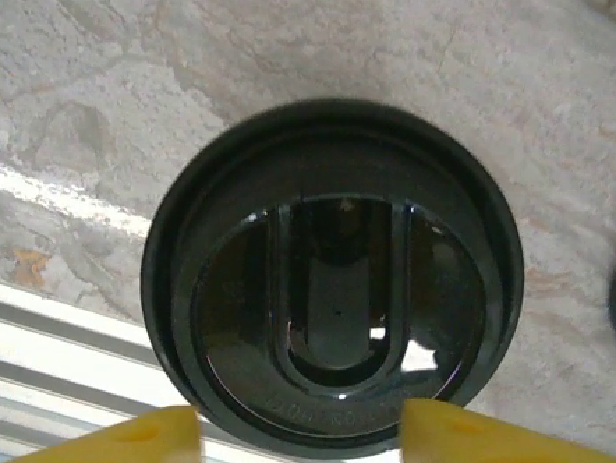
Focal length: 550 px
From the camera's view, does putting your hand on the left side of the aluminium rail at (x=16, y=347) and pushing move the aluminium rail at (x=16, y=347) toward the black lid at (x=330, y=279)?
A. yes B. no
A
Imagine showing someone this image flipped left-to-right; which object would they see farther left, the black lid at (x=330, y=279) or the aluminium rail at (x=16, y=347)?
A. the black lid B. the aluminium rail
A
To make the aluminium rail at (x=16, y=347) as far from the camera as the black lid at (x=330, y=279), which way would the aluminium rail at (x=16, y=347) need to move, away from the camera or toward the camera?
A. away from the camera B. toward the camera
B
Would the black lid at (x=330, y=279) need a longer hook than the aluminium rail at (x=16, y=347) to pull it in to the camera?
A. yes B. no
B
